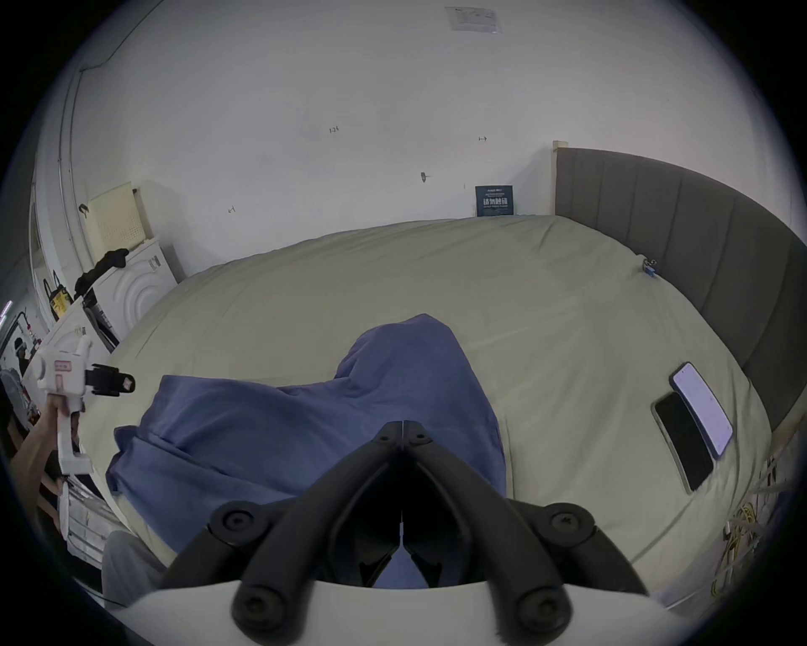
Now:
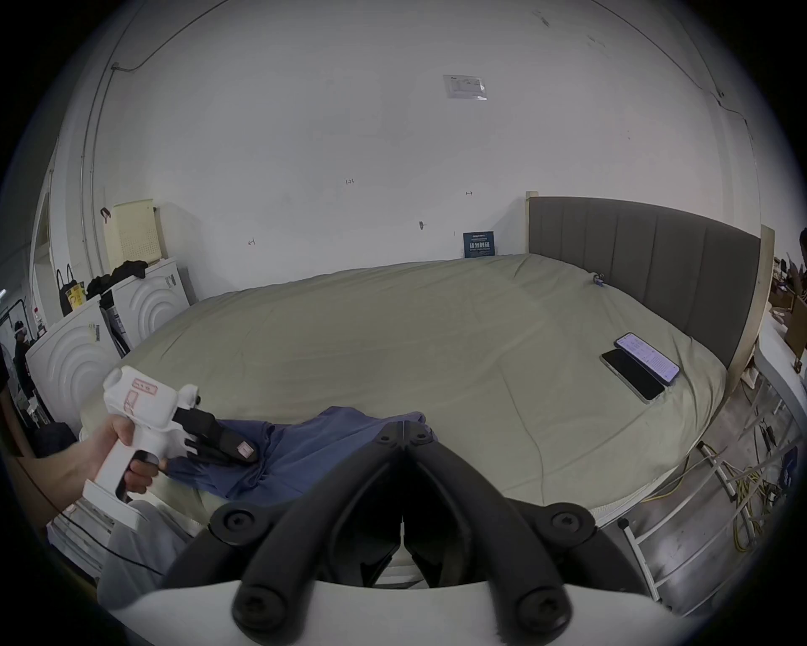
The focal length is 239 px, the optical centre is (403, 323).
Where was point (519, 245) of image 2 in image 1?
[543, 204]
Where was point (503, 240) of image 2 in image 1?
[524, 197]
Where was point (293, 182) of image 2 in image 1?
[270, 138]
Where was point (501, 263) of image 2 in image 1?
[521, 227]
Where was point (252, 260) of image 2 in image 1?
[235, 229]
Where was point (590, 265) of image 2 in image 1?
[637, 243]
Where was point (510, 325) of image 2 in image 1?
[530, 335]
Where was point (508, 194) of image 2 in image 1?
[531, 143]
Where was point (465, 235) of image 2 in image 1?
[478, 189]
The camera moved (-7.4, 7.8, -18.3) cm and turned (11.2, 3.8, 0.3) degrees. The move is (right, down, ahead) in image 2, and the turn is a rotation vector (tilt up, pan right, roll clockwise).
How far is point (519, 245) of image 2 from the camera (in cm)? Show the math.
In image 1: (543, 204)
Lens distortion: too large to triangulate
Depth ≈ 124.6 cm
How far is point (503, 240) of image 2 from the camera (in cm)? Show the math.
In image 1: (524, 197)
Lens distortion: too large to triangulate
Depth ≈ 123.2 cm
